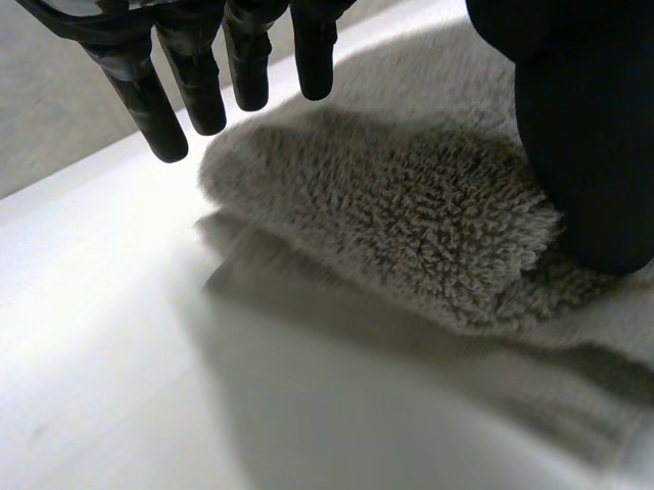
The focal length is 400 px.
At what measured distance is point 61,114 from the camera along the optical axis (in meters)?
0.545

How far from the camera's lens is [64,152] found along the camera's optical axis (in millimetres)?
561

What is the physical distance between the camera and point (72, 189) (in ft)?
1.420

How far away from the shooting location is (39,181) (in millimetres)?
550

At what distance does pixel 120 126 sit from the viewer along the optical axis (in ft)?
1.935

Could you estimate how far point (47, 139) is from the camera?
21.47 inches

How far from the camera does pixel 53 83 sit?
52.9cm

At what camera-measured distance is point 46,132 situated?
21.34 inches

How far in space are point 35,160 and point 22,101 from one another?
76 millimetres

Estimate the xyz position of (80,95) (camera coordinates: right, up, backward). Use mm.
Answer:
(-343, 212, -550)

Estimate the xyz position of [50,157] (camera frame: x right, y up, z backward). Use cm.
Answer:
(-38.6, 12.7, -55.3)

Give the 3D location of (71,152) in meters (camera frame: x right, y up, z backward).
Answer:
(-0.365, 0.136, -0.565)

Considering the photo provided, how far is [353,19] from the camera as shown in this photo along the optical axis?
2.459 ft
